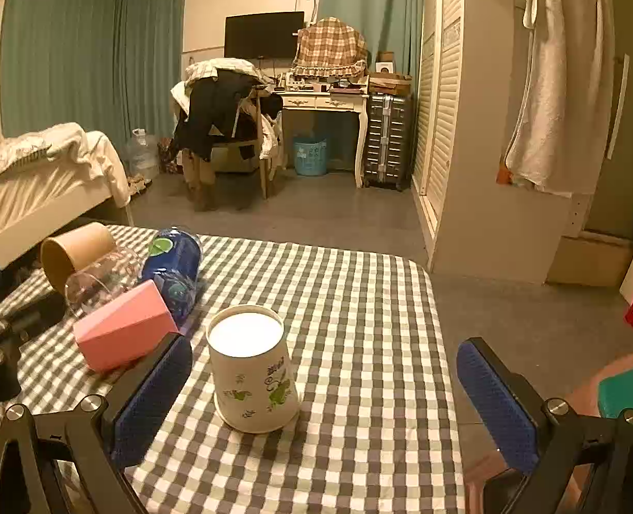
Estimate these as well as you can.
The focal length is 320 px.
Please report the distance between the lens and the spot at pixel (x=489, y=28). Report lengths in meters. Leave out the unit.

0.817

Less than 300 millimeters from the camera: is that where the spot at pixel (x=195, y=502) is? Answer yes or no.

Yes

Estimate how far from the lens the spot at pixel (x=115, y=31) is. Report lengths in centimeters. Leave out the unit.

240.3

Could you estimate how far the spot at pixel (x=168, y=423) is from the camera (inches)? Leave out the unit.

8.4

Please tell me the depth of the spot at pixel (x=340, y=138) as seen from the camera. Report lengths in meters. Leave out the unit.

2.580

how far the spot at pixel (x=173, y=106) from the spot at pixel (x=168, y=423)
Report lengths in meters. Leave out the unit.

2.098

